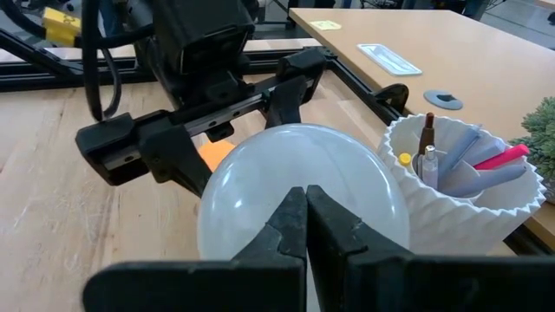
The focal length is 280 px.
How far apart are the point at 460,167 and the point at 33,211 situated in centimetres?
42.7

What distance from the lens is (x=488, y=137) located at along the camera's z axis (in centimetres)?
24.0

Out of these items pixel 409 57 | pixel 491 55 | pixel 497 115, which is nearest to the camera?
pixel 497 115

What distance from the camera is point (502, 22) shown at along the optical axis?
9.156ft

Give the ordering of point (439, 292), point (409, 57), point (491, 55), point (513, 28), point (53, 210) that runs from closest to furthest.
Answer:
point (439, 292), point (53, 210), point (409, 57), point (491, 55), point (513, 28)

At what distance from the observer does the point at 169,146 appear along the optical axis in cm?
16.8

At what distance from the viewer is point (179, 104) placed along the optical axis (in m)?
0.20

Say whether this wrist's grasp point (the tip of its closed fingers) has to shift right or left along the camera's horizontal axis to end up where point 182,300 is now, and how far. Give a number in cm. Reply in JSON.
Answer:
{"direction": "left", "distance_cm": 2.2}

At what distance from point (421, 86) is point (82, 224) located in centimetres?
64.8

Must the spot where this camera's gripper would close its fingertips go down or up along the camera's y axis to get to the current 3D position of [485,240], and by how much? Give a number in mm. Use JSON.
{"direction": "down", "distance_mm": 44}

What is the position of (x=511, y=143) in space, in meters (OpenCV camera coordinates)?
(0.310, -0.014, 0.365)

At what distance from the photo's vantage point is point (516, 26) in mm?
2759

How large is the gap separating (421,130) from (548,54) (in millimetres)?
948

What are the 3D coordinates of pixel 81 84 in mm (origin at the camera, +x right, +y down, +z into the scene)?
(-342, -122, 484)

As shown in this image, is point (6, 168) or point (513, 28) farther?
point (513, 28)

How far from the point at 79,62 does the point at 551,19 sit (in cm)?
375.1

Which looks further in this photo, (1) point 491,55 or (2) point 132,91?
(1) point 491,55

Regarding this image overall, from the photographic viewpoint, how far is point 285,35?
2846 mm

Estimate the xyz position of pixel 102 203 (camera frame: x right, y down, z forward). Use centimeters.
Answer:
(-19.4, 5.4, 30.8)

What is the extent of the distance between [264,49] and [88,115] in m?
0.38

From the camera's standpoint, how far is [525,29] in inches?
107.40

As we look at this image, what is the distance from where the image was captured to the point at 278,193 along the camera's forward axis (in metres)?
0.11

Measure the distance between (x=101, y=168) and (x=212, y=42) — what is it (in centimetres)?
10.3

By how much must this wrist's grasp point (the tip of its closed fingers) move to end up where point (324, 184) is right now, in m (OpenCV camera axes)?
(0.010, -0.006, 0.009)

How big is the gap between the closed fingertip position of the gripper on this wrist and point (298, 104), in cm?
11.3

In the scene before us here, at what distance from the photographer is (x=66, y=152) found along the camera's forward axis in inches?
14.24
